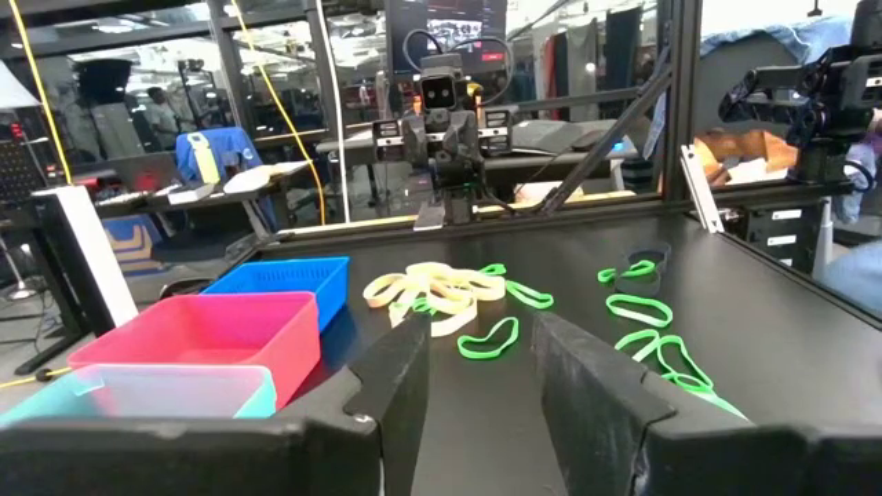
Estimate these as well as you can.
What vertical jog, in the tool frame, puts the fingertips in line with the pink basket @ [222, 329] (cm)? The TCP, moving up or down in the gripper's own frame to center on the pink basket @ [222, 329], needs to go 18.6 cm down.
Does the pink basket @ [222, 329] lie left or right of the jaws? To bring the tool in line with the pink basket @ [222, 329], nudge it left.
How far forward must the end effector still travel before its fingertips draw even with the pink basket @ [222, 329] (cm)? Ignoring sideways offset, the pink basket @ [222, 329] is ahead of the fingertips along the gripper's axis by 32.3 cm.
